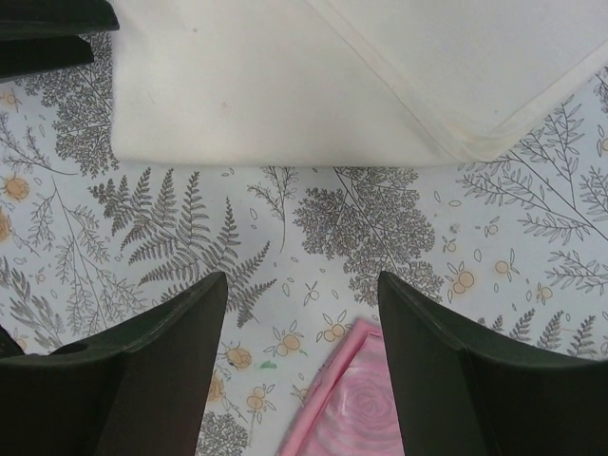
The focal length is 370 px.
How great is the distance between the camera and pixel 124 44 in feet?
0.756

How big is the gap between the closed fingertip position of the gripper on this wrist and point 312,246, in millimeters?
115

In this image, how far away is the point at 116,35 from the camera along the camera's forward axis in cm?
22.9

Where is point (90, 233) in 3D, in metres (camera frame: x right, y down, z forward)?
(-0.166, 0.001, 0.288)

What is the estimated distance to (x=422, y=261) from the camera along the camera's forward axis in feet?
0.834

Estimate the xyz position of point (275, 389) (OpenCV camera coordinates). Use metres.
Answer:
(-0.022, 0.121, 0.287)

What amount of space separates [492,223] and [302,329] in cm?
15.0

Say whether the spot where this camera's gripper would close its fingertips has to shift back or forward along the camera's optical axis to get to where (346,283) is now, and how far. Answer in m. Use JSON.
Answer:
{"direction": "forward", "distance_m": 0.115}

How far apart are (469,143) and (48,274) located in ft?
1.090

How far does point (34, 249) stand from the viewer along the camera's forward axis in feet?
0.978

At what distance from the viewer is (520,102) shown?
229mm

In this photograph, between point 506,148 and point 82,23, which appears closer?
point 82,23

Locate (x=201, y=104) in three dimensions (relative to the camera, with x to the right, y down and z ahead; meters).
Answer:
(-0.068, -0.084, 0.245)

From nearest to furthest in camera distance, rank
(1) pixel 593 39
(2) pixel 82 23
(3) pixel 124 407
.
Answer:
(3) pixel 124 407 → (2) pixel 82 23 → (1) pixel 593 39

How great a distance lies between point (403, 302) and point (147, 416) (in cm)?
7.3

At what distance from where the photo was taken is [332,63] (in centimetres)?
24.0

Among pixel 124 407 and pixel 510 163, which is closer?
pixel 124 407

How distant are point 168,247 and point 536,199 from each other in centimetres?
25.6

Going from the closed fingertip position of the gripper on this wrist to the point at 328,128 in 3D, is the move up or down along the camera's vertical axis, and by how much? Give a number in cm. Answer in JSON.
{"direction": "up", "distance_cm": 8.8}

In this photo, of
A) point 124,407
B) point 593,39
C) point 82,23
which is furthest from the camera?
point 593,39

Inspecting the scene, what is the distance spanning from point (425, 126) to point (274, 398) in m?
0.227

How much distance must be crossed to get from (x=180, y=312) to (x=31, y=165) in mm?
268

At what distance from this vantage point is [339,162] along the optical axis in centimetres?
25.1

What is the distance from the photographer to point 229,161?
0.831ft

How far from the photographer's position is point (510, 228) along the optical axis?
0.795ft

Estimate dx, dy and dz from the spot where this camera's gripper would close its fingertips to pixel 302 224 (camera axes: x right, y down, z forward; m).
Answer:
(0.000, -0.024, 0.113)
